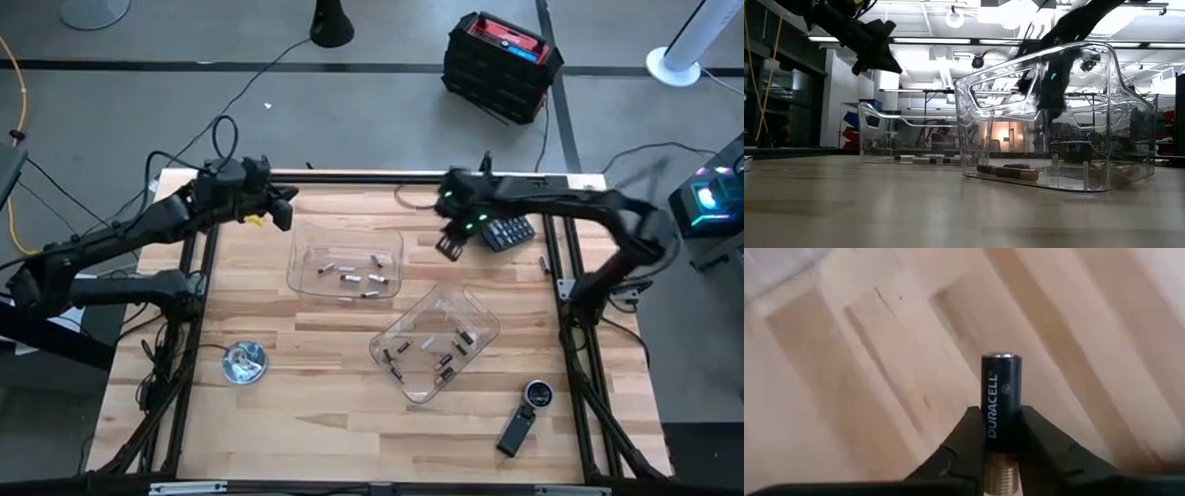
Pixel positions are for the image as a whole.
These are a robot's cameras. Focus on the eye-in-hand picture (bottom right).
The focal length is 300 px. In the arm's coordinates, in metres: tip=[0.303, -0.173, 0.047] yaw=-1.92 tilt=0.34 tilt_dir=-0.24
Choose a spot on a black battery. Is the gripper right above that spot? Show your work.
Black battery: at (997, 396)
Spot straight below the gripper: (993, 400)
Error right in the picture ≈ -0.002 m
Error up in the picture ≈ 0.011 m
Picture right, in the arm's axes = (cos(yaw), sin(yaw)) = (cos(-1.92), sin(-1.92)) = (-0.342, -0.940)
Picture up, in the arm's axes = (-sin(yaw), cos(yaw)) = (0.940, -0.342)
Move = error right × picture right + error up × picture up = -0.002 × (-0.342, -0.940) + 0.011 × (0.940, -0.342) = (0.011, -0.002) m
Goal = tip + move = (0.303, -0.173) + (0.011, -0.002) = (0.314, -0.175) m
Length of the move = √(0.011² + (-0.002)²) = 0.011 m
Lined up (within 0.02 m)? 0.011 < 0.02, so yes
